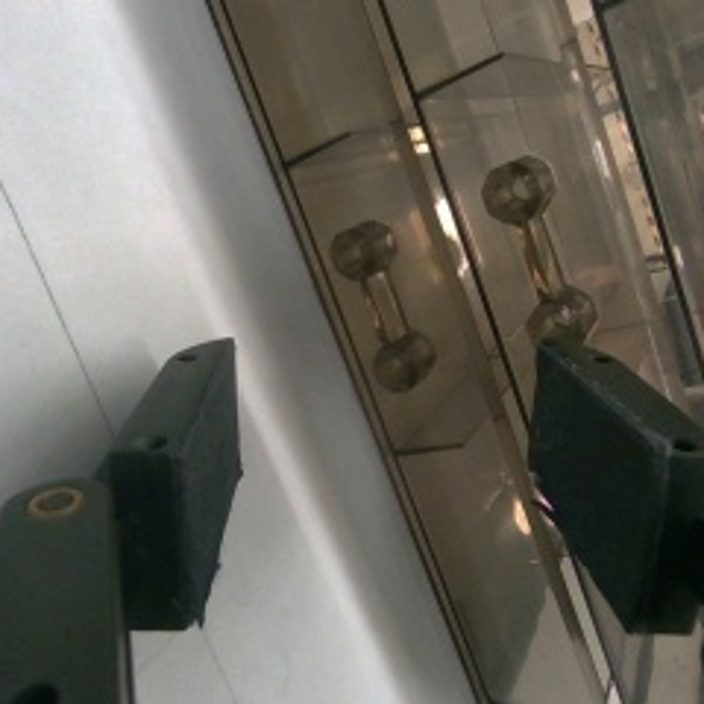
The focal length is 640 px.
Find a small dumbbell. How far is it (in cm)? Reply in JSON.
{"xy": [365, 244], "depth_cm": 13.3}
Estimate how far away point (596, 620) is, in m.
0.13
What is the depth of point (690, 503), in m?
0.07
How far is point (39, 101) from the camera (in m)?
0.10
